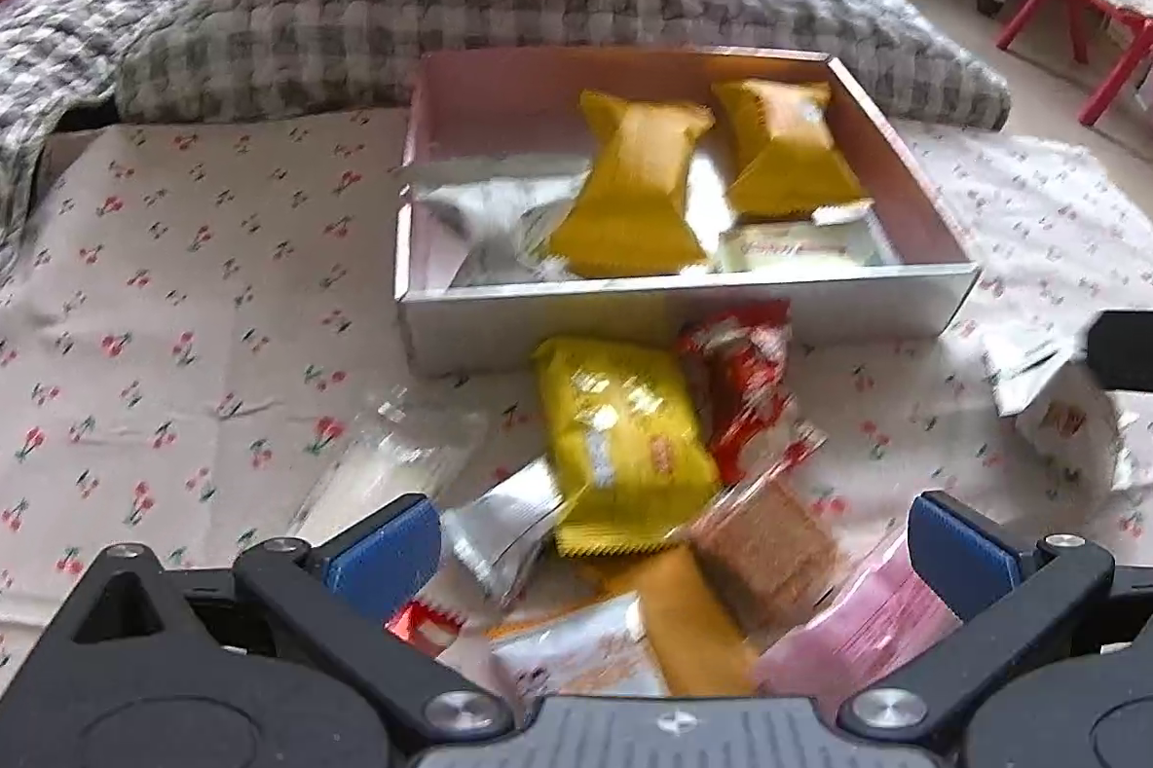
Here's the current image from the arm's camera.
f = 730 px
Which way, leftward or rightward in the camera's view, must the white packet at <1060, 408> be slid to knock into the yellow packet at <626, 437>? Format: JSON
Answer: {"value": "leftward"}
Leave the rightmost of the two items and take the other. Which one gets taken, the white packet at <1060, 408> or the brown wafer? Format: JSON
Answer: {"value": "the brown wafer"}
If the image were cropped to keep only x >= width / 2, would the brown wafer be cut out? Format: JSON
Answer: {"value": "no"}
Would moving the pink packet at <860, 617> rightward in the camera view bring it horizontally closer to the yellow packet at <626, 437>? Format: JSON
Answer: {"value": "no"}
